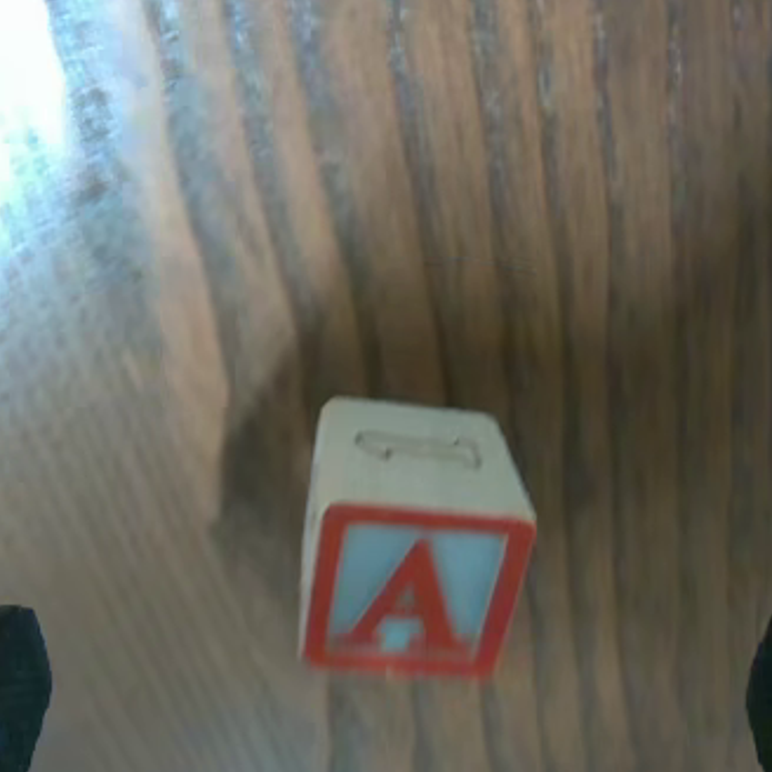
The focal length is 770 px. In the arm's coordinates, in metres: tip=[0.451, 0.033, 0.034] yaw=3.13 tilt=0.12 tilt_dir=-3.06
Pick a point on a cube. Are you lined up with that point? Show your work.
Cube: pixel (420, 533)
Spot straight below the gripper: (374, 581)
Offset right in the image ≈ 0.007 m
Offset up in the image ≈ 0.008 m
Image right, in the arm's axes = (cos(yaw), sin(yaw)) = (cos(3.13), sin(3.13)) = (-1.000, 0.012)
Image up, in the arm's axes = (-sin(yaw), cos(yaw)) = (-0.012, -1.000)
Move = offset right × image right + offset up × image up = 0.007 × (-1.000, 0.012) + 0.008 × (-0.012, -1.000) = (-0.007, -0.008) m
Target = tip + move = (0.451, 0.033) + (-0.007, -0.008) = (0.444, 0.025) m
Length of the move = √((-0.007)² + (-0.008)²) = 0.011 m
Lined up (within 0.02 m)? 0.011 < 0.02, so yes
